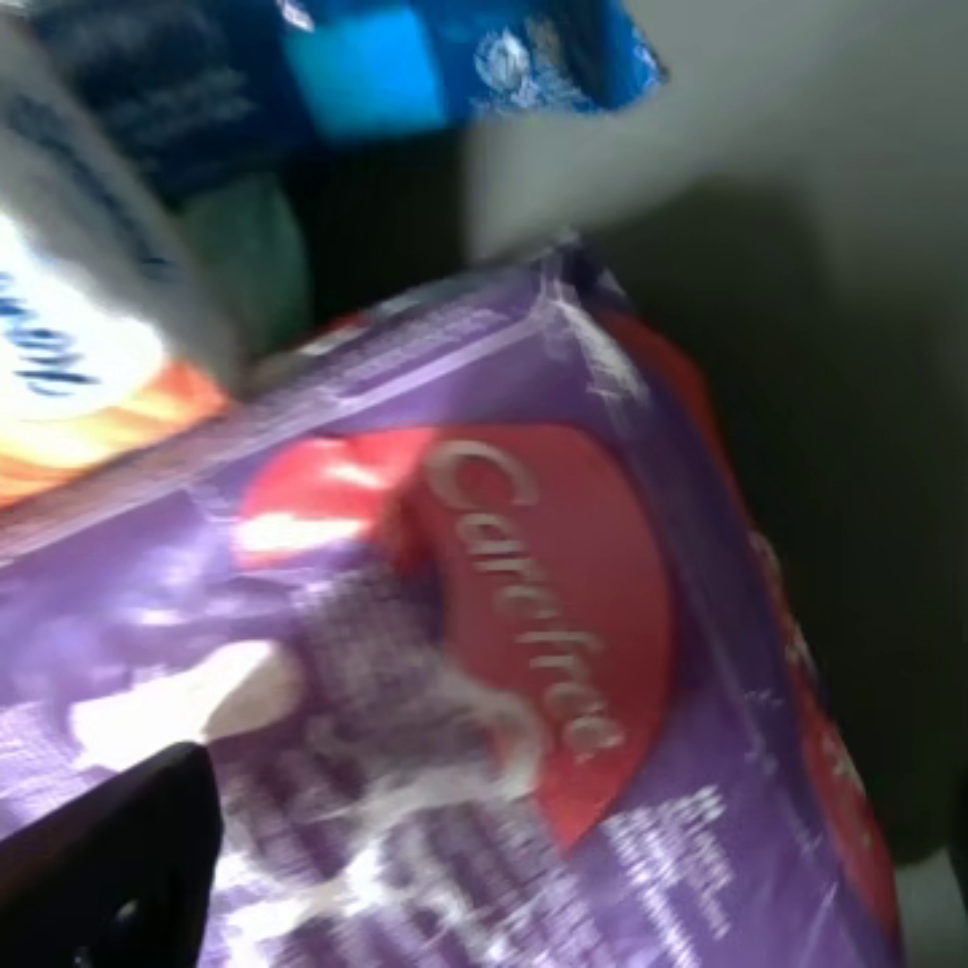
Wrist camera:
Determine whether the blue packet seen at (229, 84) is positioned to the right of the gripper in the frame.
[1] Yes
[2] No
2

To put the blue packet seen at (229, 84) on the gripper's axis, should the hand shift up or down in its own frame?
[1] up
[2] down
1

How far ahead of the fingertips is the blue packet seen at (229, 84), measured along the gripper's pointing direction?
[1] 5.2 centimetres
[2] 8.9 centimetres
1

